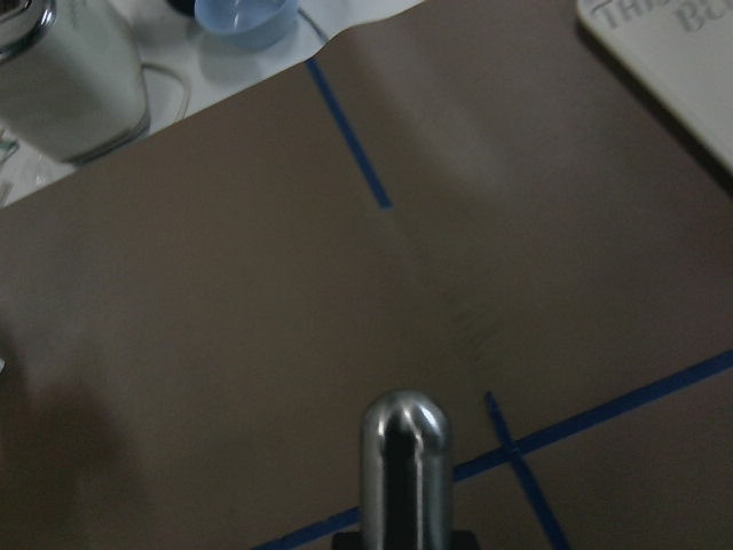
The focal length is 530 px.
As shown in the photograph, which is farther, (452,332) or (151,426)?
(151,426)

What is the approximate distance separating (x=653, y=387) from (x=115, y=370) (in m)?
0.40

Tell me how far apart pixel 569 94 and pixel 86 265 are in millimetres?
443

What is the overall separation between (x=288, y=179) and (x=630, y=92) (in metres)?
0.29

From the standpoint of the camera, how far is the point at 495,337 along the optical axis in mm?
372

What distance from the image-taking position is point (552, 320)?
0.37m

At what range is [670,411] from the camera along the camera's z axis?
329 millimetres

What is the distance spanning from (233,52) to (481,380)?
0.54 metres

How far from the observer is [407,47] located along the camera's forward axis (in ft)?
1.60

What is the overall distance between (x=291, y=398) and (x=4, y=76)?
1.475ft

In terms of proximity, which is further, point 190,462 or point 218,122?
point 218,122

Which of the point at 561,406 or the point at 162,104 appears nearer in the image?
the point at 561,406

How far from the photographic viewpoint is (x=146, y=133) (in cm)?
66.5

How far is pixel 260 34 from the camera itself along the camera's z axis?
2.147 ft

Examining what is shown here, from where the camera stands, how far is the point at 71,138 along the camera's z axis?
2.015ft

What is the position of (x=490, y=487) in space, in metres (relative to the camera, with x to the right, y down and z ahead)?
(0.078, 0.132, 0.337)

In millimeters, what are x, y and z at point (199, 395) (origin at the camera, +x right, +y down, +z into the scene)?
(-128, 90, 409)

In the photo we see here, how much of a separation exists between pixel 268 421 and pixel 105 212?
0.27m

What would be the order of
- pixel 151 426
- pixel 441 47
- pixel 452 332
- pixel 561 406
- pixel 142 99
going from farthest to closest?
pixel 142 99 → pixel 441 47 → pixel 151 426 → pixel 452 332 → pixel 561 406

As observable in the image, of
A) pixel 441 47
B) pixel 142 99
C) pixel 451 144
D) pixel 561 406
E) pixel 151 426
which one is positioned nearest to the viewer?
pixel 561 406

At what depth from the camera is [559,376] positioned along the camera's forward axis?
0.35 meters

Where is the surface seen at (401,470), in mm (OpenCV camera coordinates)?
(8, 44, 122)

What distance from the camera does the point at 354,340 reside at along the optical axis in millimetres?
395
